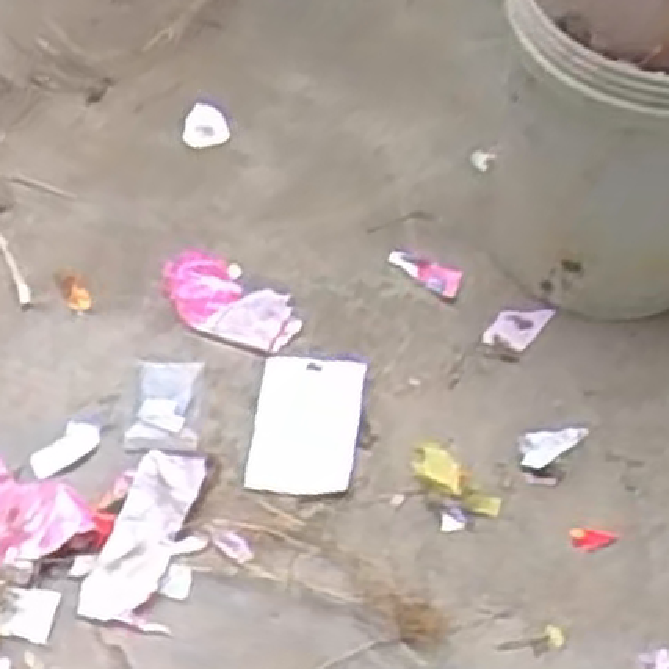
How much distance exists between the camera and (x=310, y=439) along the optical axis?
140.1cm

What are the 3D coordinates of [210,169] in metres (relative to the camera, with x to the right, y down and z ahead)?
(-0.163, -0.212, 1.648)

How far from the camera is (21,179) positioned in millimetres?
1637

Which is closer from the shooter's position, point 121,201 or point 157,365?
point 157,365

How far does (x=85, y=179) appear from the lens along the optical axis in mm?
1654

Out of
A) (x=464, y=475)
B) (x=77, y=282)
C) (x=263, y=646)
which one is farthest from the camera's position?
(x=77, y=282)

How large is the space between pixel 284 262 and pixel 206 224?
11.5 centimetres

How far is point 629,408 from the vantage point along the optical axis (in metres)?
1.436

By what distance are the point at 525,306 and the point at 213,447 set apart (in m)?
0.424

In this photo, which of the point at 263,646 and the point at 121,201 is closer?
the point at 263,646

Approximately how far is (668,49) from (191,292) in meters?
0.639

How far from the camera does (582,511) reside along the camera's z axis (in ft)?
4.409

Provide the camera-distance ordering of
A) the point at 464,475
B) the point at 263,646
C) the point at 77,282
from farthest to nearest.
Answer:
the point at 77,282
the point at 464,475
the point at 263,646

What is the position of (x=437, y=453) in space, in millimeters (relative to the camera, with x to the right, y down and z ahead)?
(113, 132, 1383)

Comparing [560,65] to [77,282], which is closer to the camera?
[560,65]

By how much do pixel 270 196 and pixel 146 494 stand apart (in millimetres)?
479

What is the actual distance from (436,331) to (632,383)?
230 mm

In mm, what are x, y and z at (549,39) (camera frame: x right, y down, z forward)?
(205, -282, 1266)

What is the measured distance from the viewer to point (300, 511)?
4.355 ft

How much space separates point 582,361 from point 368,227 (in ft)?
1.051

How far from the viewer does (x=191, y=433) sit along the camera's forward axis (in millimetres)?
1402

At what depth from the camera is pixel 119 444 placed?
54.83 inches

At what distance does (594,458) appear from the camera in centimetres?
138.8
